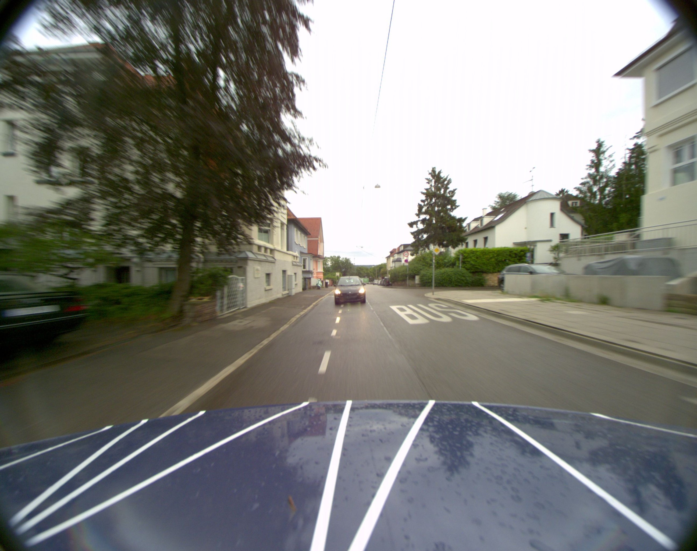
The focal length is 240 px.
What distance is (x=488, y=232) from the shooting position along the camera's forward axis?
29.1 meters

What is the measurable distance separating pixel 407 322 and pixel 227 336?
549cm

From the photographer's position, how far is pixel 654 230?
942cm

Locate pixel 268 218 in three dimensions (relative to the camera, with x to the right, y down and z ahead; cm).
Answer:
(-263, -192, 789)

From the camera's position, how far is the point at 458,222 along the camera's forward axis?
28768 mm

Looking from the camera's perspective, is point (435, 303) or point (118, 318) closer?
point (118, 318)

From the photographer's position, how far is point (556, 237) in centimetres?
2557

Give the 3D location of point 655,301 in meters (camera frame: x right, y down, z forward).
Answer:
(8.59, 0.66, 6.89)

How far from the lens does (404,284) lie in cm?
2859

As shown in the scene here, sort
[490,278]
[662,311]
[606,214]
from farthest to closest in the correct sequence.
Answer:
[606,214], [490,278], [662,311]

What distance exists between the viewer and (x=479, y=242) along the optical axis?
31383 millimetres

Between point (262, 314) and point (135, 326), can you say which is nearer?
point (135, 326)

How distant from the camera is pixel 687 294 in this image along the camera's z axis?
265 inches

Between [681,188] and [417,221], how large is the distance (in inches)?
846

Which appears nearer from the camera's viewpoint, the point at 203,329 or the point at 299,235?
the point at 203,329

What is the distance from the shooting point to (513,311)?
865cm

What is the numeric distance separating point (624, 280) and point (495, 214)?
28798 mm

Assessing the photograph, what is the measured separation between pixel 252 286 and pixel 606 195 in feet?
149

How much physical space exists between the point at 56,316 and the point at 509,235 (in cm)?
3312

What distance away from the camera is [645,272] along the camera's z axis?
26.6 ft

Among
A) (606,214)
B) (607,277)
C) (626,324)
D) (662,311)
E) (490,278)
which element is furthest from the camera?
(606,214)

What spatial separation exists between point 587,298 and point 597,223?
35.4 meters

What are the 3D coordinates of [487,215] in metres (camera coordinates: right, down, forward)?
(20.71, -9.34, 36.83)
